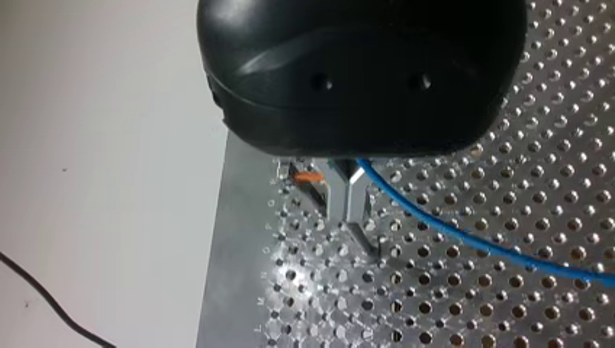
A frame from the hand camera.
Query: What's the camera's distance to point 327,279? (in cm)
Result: 33.6 centimeters from the camera.
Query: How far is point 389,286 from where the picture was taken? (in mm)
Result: I'd estimate 323 millimeters.
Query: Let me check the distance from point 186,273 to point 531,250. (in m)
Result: 0.274 meters
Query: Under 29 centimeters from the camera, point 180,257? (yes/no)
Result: no
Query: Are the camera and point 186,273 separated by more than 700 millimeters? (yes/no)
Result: no
